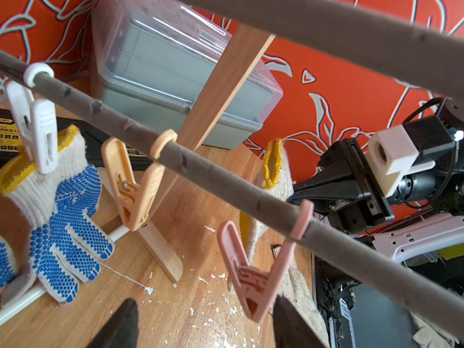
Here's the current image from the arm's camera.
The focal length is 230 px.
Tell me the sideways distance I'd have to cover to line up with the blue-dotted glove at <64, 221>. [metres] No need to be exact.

0.15 metres to the left

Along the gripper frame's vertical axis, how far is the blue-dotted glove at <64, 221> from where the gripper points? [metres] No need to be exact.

0.06 metres down

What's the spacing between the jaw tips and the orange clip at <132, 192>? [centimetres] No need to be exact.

approx. 8 centimetres

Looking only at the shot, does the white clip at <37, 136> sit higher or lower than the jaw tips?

higher

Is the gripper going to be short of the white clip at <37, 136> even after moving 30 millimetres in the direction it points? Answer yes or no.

yes

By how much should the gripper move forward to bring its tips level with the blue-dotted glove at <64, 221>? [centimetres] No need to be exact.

approx. 14 centimetres

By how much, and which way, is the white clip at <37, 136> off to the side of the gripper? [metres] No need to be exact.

0.10 metres to the left

